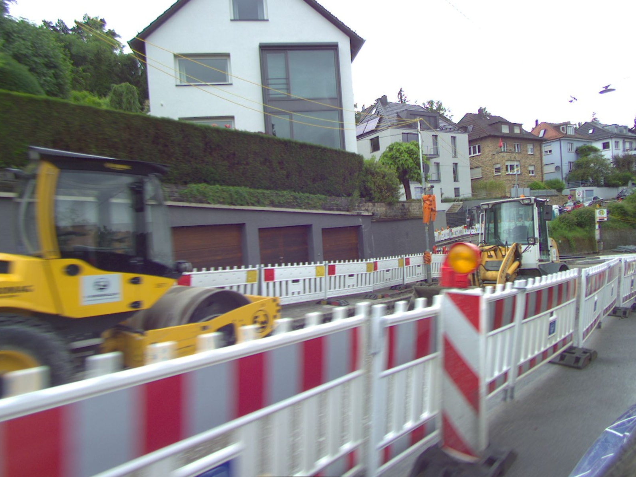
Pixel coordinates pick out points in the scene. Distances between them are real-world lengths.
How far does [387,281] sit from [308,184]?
4.05 m

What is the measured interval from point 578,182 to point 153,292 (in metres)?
73.6

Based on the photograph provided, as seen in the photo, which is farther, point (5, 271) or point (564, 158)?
point (564, 158)

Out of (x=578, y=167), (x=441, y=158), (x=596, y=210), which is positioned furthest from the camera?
(x=578, y=167)

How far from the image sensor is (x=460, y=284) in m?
8.00

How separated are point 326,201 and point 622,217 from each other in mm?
37551

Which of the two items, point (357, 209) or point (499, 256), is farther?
point (357, 209)

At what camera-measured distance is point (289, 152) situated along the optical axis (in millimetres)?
12406

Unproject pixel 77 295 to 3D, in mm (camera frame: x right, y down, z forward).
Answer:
(-2519, 571, 4035)

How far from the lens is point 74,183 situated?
16.5ft

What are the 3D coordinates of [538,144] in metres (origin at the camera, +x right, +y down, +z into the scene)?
(31.78, -13.08, 58.18)

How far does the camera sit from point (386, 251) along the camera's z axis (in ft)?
51.2

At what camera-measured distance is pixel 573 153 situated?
63.3 metres

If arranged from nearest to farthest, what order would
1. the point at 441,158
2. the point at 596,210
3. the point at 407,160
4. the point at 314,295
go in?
the point at 314,295 → the point at 407,160 → the point at 596,210 → the point at 441,158

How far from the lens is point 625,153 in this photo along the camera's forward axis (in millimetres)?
67671

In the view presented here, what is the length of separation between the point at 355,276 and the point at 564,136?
6429 cm

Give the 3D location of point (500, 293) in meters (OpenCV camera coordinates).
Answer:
(3.44, 0.99, 7.63)

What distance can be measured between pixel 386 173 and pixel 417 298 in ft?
26.7

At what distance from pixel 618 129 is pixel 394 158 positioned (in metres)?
72.4

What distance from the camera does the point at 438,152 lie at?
47633mm

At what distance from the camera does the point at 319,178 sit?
44.5ft

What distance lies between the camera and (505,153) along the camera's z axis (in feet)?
170

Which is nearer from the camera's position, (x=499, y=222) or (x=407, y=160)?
(x=499, y=222)
